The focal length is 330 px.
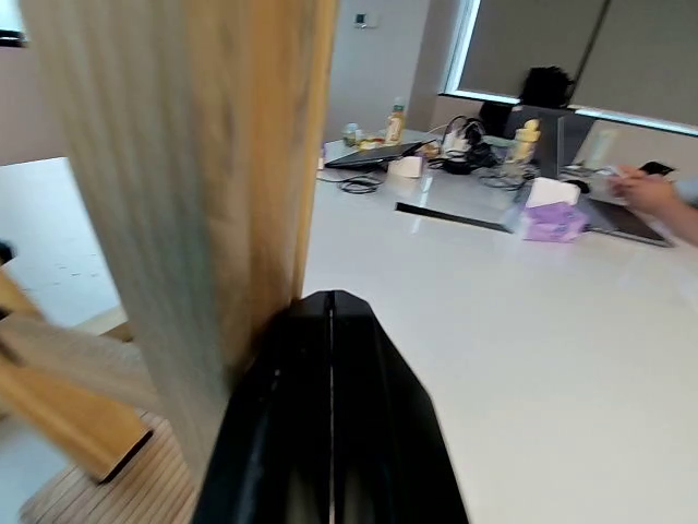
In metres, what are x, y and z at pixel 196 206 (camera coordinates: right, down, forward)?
(-0.023, -0.012, 0.055)

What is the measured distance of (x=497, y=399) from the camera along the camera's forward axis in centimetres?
31.0

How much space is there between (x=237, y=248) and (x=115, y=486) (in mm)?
229

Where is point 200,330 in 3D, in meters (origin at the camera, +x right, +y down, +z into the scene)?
(-0.030, 0.010, 0.071)

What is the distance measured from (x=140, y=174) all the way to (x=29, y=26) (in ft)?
0.082

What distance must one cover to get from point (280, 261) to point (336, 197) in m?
0.704

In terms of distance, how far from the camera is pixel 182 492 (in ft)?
0.675

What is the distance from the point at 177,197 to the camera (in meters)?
0.055

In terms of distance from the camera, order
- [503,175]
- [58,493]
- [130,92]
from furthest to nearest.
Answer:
[503,175] > [58,493] > [130,92]

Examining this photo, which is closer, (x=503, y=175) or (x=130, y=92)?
(x=130, y=92)

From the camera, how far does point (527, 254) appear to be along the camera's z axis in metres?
0.608

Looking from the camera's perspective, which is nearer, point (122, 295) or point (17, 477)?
point (122, 295)

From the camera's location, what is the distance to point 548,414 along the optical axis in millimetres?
302

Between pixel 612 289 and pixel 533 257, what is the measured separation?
12.4 centimetres

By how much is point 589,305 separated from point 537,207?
26.6 cm

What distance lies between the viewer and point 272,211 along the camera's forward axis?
0.066 meters

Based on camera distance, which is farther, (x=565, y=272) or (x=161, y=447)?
(x=565, y=272)

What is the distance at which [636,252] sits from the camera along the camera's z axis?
68.0 centimetres

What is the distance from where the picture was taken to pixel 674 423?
0.308m

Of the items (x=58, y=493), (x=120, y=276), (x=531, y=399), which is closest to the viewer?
(x=120, y=276)

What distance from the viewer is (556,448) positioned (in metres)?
0.273

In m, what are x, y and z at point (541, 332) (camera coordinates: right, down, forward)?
(0.250, 0.062, 0.408)

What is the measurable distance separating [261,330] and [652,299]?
67.1 centimetres
